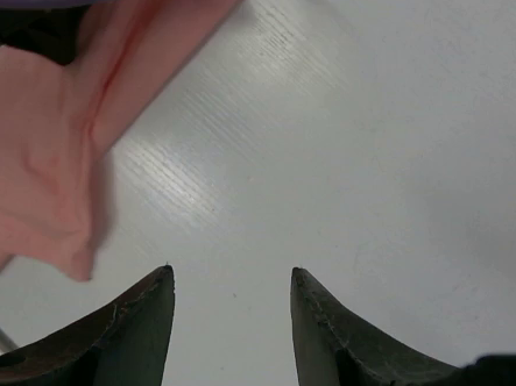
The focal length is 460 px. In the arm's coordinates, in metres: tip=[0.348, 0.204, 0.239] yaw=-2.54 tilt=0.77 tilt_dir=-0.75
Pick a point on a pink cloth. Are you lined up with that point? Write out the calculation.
Pink cloth: at (6, 186)
Going straight down, the gripper lands at: (303, 208)
Offset right in the image ~ -0.259 m
Offset up in the image ~ 0.017 m
Image right, in the arm's axes = (cos(yaw), sin(yaw)) = (cos(-2.54), sin(-2.54)) = (-0.824, -0.566)
Image up, in the arm's axes = (-sin(yaw), cos(yaw)) = (0.566, -0.824)
Move = offset right * image right + offset up * image up = -0.259 * (-0.824, -0.566) + 0.017 * (0.566, -0.824) = (0.223, 0.133) m
Target = tip + move = (0.348, 0.204) + (0.223, 0.133) = (0.571, 0.337) m
Length of the move = sqrt(0.223**2 + 0.133**2) = 0.260 m
Lined up (within 0.02 m)? 0.260 >= 0.02, so no
